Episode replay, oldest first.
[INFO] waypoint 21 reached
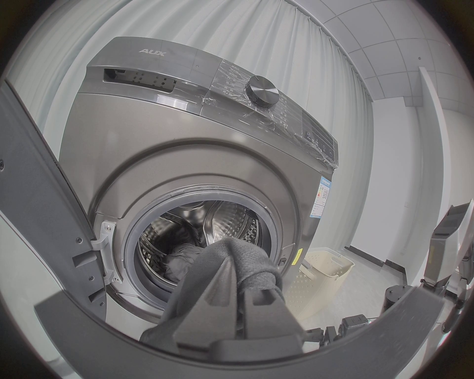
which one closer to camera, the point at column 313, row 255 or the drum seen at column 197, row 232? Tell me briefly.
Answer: It looks like the drum seen at column 197, row 232 is nearer.
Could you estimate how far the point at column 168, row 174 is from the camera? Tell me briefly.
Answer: I'd say 6.8 inches.
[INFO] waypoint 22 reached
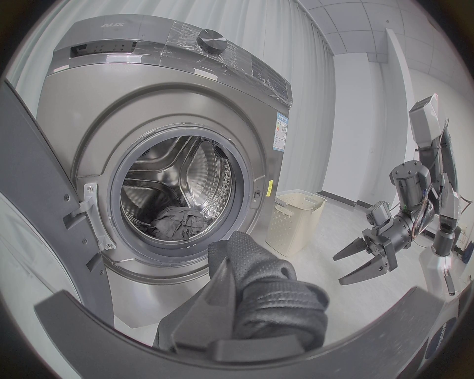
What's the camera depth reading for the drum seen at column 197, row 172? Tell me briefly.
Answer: Approximately 22.3 inches.
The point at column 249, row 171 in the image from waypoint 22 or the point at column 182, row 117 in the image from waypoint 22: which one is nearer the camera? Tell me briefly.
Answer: The closer one is the point at column 182, row 117 in the image from waypoint 22.
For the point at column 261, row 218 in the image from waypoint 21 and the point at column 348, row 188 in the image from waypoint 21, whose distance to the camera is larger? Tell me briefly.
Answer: My answer is the point at column 348, row 188 in the image from waypoint 21.
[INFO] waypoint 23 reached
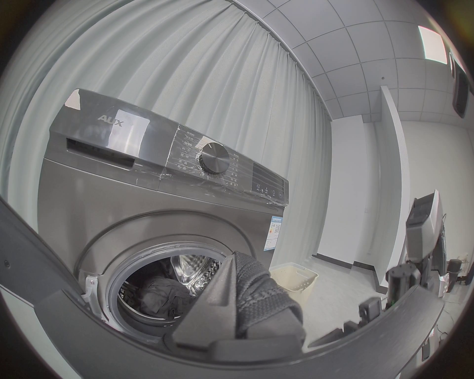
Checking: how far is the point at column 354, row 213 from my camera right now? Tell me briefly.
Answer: 68.0 inches, roughly.
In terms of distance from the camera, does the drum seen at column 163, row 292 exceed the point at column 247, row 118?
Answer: No.
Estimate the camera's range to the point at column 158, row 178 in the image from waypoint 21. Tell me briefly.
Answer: Its depth is about 6.6 inches.
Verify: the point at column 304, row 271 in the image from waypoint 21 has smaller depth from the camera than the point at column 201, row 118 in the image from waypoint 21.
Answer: No.
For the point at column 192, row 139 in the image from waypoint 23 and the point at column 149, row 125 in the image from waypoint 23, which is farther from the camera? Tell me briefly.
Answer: The point at column 192, row 139 in the image from waypoint 23, by depth.
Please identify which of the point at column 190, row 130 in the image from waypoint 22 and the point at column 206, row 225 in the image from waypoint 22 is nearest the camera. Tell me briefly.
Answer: The point at column 190, row 130 in the image from waypoint 22 sits closer.
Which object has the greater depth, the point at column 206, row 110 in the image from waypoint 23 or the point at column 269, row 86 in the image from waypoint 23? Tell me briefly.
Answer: The point at column 269, row 86 in the image from waypoint 23 sits farther back.
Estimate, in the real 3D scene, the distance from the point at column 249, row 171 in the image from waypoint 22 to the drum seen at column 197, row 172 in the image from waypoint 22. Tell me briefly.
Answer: That's roughly 12.2 inches.
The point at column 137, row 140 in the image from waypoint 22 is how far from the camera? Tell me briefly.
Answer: Depth: 6.5 inches.
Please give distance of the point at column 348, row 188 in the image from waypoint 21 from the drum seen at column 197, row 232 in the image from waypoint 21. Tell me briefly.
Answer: They're about 65.4 inches apart.
